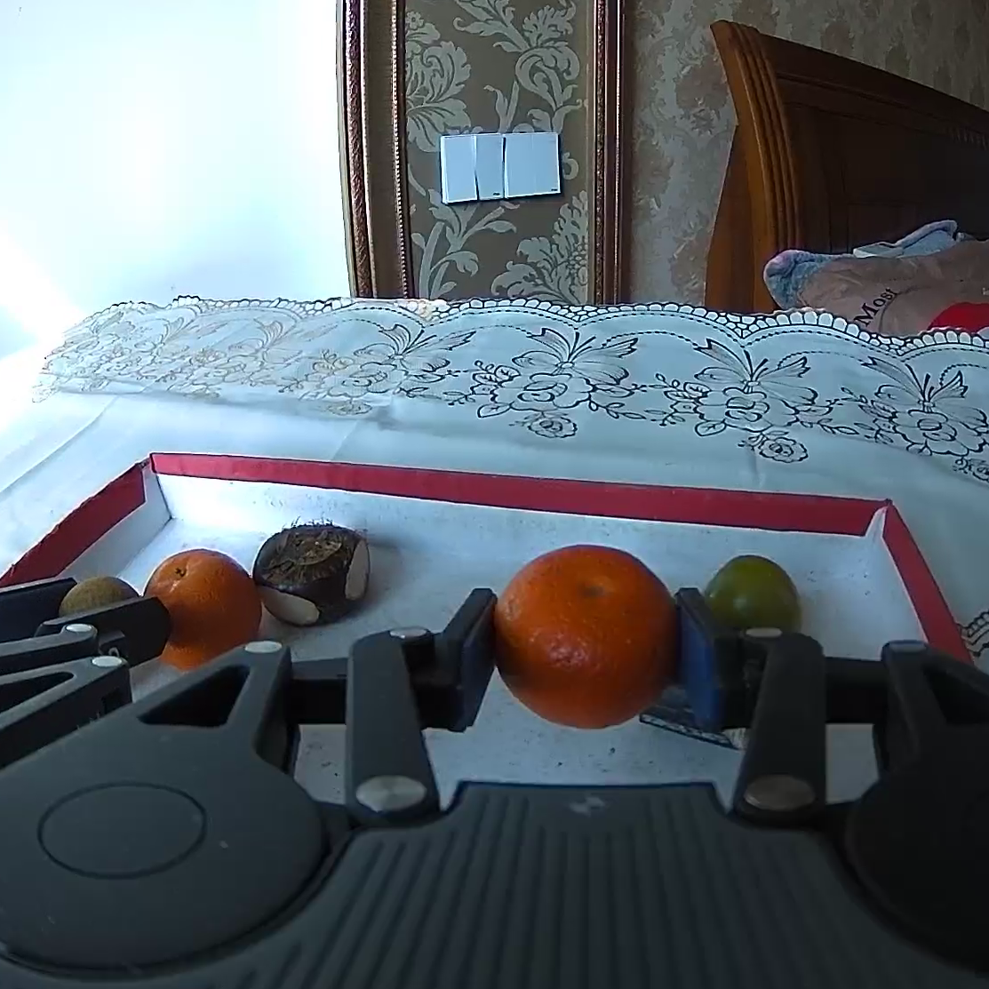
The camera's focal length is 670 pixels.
If this photo were printed mirror-reversed across a two-page spread, which page would the small green fruit at pixel <750, 594> be on, left or right?

left

In 'the small green fruit at pixel <750, 594> is ___ the camera than the tangerine at pixel <587, 623>', which phrase, closer to or farther from, would make the sentence right?

farther from

From the camera's viewpoint, on which side of the small green fruit at pixel <750, 594> is the tangerine at pixel <587, 623> located: right or left?

left

